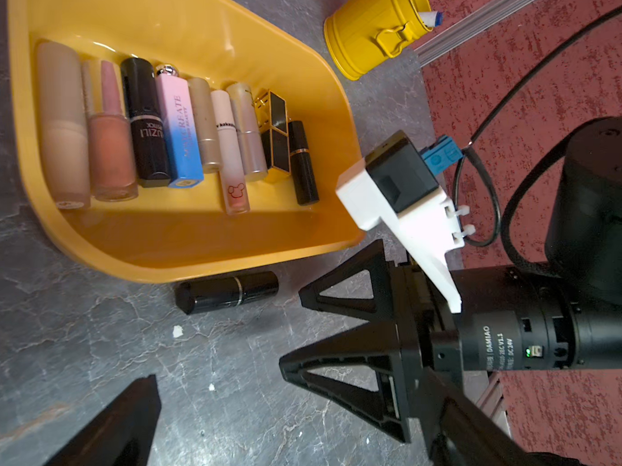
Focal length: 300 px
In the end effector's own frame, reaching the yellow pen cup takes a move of 11cm right, 10cm up and 39cm forward.
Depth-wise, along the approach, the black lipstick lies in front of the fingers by 10cm.
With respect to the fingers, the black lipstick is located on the left.
